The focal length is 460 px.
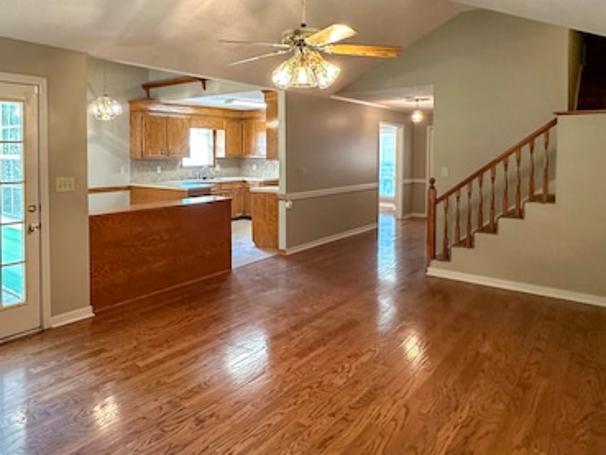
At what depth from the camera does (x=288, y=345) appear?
363 cm

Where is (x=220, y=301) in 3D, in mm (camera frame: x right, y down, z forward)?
(-838, 710, 4571)

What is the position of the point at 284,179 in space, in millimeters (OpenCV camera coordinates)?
(-287, -676, 6338)

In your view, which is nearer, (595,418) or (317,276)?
(595,418)

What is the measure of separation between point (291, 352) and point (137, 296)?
1832 mm

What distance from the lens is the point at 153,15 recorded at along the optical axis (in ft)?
11.2

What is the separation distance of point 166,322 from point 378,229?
5.50m

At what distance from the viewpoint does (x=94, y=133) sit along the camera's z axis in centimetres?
705

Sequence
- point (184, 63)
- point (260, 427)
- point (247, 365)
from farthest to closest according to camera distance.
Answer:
point (184, 63) > point (247, 365) > point (260, 427)

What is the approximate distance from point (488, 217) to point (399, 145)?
4.20 m

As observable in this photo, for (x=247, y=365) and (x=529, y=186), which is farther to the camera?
(x=529, y=186)

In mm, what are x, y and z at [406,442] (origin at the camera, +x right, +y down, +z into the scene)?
(485, 1059, 2571)

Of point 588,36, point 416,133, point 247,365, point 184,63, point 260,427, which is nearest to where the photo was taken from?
point 260,427

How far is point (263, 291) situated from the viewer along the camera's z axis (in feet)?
16.2

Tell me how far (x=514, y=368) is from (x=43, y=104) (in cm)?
395

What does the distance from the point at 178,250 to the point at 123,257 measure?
69 centimetres

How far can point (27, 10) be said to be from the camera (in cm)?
279

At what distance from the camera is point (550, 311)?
4.78m

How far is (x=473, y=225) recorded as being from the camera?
6183 mm

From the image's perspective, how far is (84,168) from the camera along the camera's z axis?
3.76m

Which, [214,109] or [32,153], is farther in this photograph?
[214,109]

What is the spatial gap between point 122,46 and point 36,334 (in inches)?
99.2

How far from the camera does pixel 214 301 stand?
4.56m
